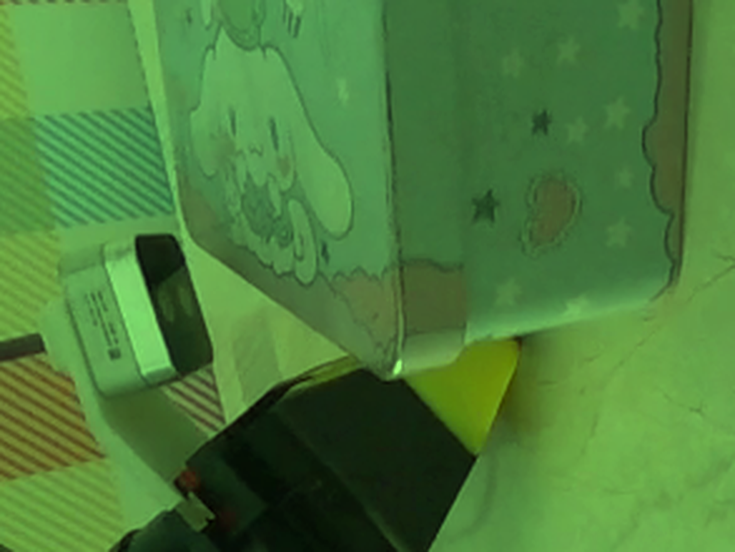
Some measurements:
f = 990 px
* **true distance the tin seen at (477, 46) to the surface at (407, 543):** 12.9 centimetres
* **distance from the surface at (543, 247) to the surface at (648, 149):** 3.3 centimetres
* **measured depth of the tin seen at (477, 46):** 18.4 centimetres
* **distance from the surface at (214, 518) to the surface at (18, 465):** 51.4 centimetres
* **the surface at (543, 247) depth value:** 19.9 centimetres
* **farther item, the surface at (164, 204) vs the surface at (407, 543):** the surface at (164, 204)
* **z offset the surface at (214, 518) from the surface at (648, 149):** 5.1 centimetres
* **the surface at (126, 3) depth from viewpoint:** 82.5 centimetres
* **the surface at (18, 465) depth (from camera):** 72.1 centimetres
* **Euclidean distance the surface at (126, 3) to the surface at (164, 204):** 16.4 centimetres
